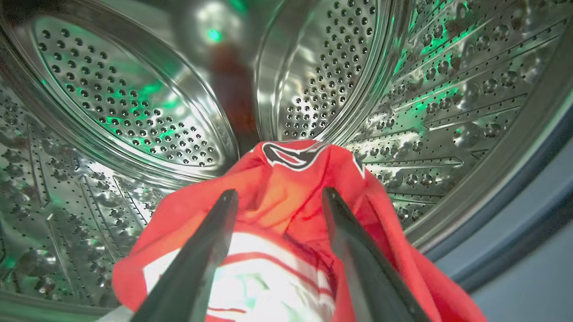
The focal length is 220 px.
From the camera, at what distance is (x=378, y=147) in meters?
0.276

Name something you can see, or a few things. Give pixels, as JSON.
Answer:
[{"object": "clothes", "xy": [286, 169]}, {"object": "steel drum", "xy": [134, 112]}]
